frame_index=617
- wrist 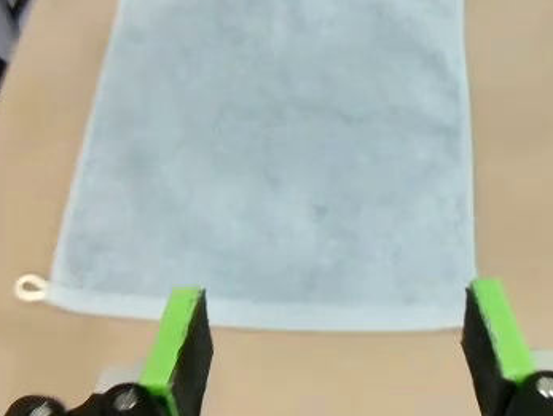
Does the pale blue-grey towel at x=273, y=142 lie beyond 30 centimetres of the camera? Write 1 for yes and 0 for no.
1
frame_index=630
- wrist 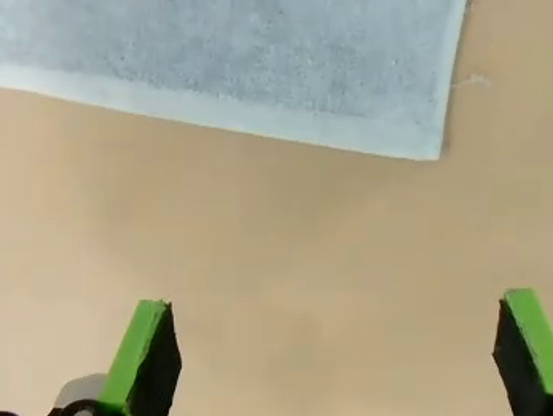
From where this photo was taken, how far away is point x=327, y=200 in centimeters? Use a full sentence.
The depth at point x=327, y=200 is 33.9 centimetres.
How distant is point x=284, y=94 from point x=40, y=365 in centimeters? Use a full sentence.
The estimated distance from point x=284, y=94 to point x=40, y=365 is 34.1 centimetres.
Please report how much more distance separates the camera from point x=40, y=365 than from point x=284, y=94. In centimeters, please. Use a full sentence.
How much farther point x=40, y=365 is than point x=284, y=94 from the camera: 16.3 centimetres.
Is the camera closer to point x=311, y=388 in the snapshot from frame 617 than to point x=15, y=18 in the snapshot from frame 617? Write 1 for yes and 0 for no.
1
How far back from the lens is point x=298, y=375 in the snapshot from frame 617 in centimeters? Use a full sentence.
The distance between the lens and point x=298, y=375 in the snapshot from frame 617 is 42.0 centimetres.
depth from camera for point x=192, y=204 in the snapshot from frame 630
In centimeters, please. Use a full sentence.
Point x=192, y=204 in the snapshot from frame 630 lies at roughly 36.5 centimetres from the camera.
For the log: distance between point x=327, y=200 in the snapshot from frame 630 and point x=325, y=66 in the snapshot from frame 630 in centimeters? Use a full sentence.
From point x=327, y=200 in the snapshot from frame 630 to point x=325, y=66 in the snapshot from frame 630 it is 7.9 centimetres.
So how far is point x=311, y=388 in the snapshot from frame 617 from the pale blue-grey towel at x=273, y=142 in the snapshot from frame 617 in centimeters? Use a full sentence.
Measured in 3D, the distance from point x=311, y=388 in the snapshot from frame 617 to the pale blue-grey towel at x=273, y=142 in the snapshot from frame 617 is 20.0 centimetres.
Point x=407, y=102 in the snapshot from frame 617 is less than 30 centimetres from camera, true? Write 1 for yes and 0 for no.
0
